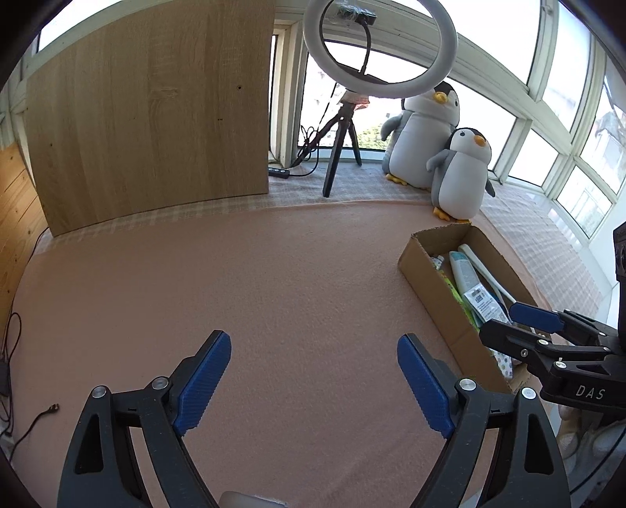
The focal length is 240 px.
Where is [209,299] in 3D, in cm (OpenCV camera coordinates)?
(-13.3, 4.1, 28.5)

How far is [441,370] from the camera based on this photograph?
0.253ft

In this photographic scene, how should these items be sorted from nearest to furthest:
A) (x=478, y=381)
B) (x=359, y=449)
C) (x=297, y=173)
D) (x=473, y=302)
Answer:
(x=359, y=449), (x=478, y=381), (x=473, y=302), (x=297, y=173)

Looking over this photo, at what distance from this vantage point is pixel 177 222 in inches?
14.58

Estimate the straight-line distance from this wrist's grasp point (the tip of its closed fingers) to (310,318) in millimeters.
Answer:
158

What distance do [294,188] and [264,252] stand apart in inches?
7.23

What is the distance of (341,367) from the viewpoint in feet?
0.819

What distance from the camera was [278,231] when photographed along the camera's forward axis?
0.377 m

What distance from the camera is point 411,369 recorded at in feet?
0.301

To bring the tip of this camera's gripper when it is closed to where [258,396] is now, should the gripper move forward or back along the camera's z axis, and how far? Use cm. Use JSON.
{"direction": "forward", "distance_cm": 8.8}

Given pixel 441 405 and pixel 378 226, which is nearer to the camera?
pixel 441 405

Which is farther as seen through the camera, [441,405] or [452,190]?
[452,190]

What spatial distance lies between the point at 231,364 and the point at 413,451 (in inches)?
8.83

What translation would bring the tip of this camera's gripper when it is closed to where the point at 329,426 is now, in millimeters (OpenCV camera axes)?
(16, 127, 75)

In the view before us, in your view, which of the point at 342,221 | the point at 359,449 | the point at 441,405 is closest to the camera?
the point at 441,405

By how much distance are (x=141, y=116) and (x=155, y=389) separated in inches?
17.14

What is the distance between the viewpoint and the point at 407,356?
0.321 ft

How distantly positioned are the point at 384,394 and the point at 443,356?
0.325ft

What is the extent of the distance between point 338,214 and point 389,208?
117 millimetres

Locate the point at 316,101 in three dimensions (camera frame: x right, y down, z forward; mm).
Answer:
(5, -372, 450)

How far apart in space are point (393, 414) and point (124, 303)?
370mm

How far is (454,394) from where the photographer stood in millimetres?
64

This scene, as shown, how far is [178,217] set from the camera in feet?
1.245

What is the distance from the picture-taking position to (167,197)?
38.3 cm

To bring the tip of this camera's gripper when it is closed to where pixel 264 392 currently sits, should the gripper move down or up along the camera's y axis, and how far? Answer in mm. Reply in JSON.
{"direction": "down", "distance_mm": 96}

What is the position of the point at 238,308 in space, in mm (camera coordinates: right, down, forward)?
(-92, 51, 283)

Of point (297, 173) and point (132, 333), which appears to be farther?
point (297, 173)
